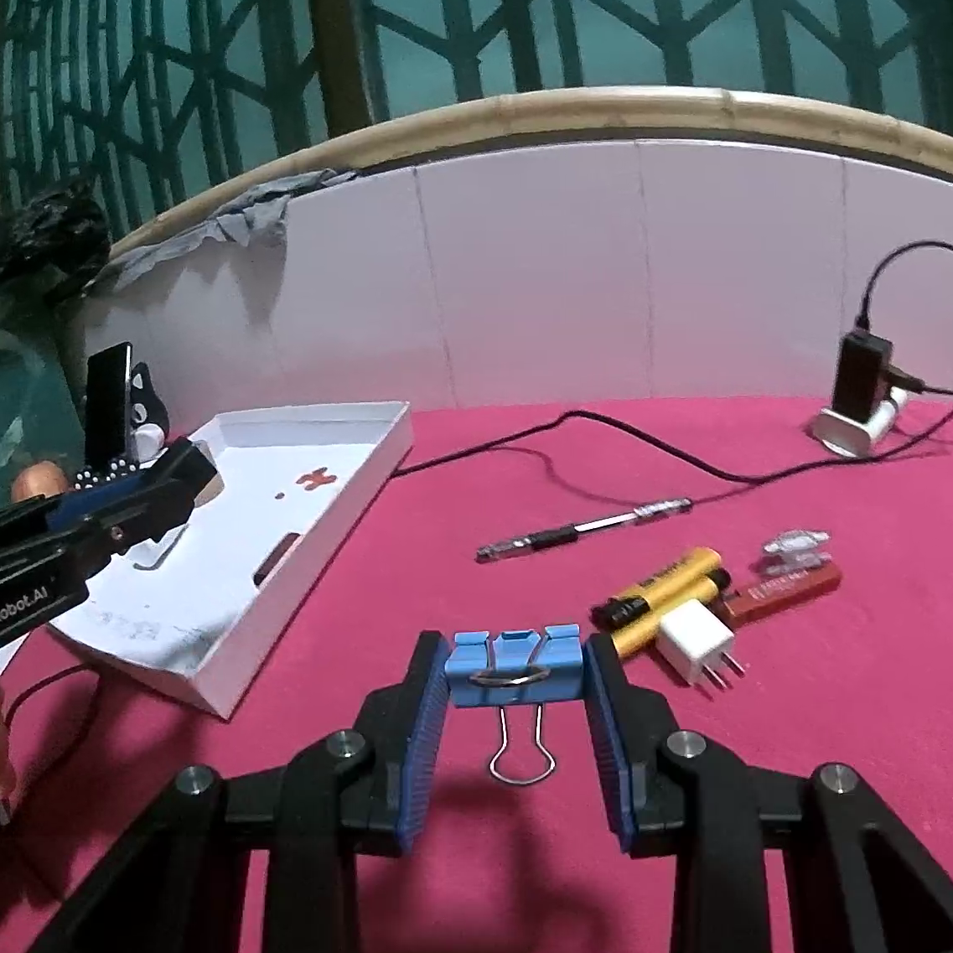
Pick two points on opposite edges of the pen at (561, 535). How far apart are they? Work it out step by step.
Real span ≈ 14.9 cm
Endpoints: (476, 557), (692, 502)
Span in the image = √((692 − 476)² + (557 − 502)²) = 223 px
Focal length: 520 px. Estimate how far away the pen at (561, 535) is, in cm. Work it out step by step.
Depth = focal length × real span / span in the image = 520 × 14.9 / 223 = 34.7 cm
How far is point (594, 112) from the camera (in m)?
0.365
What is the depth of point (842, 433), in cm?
36.3
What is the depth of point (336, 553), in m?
0.354
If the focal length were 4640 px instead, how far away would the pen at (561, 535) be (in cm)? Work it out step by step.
Depth = focal length × real span / span in the image = 4640 × 14.9 / 223 = 310.0 cm
